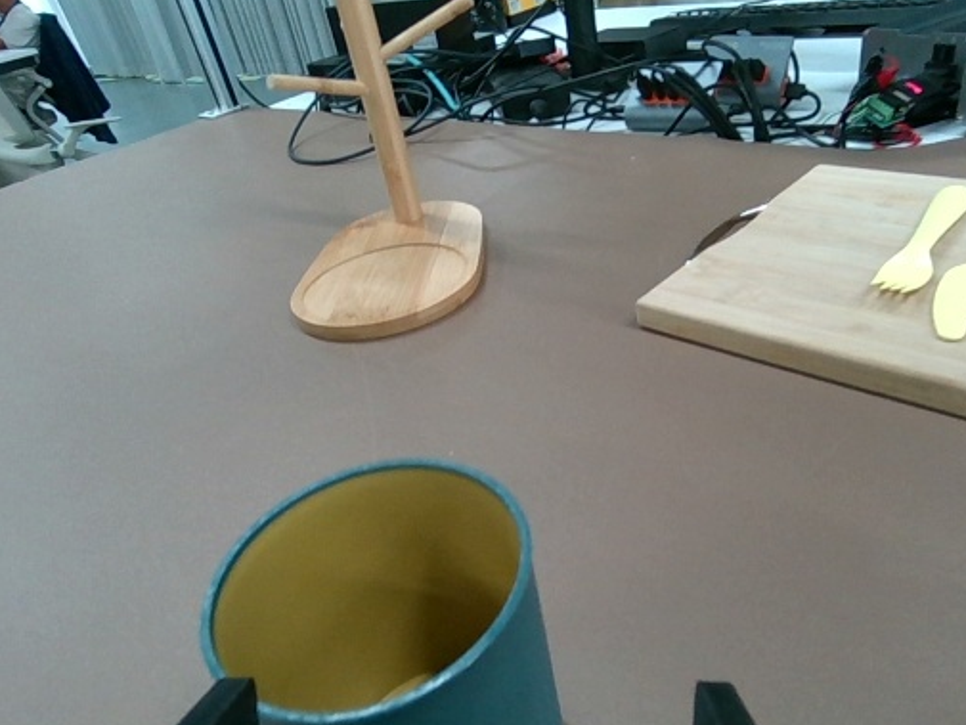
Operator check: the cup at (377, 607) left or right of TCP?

left

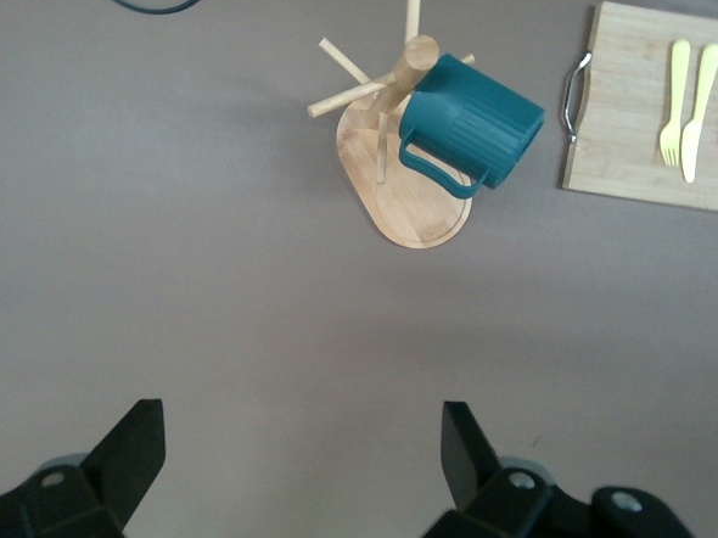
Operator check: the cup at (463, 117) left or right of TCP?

right

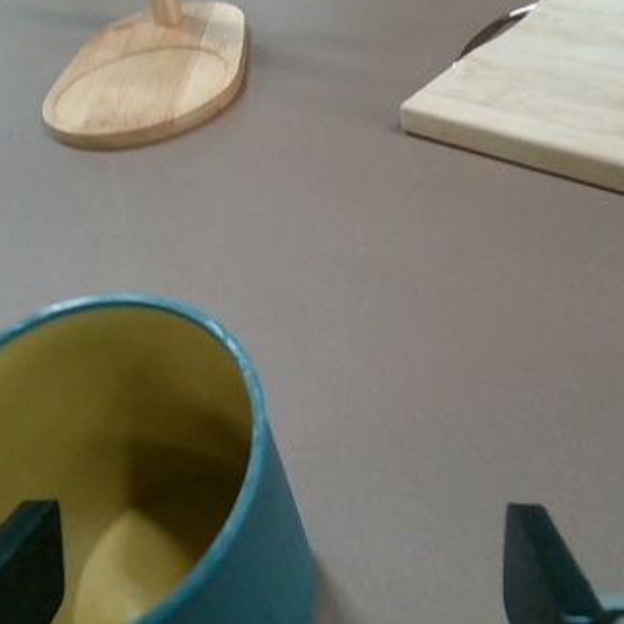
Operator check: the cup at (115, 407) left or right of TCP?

left

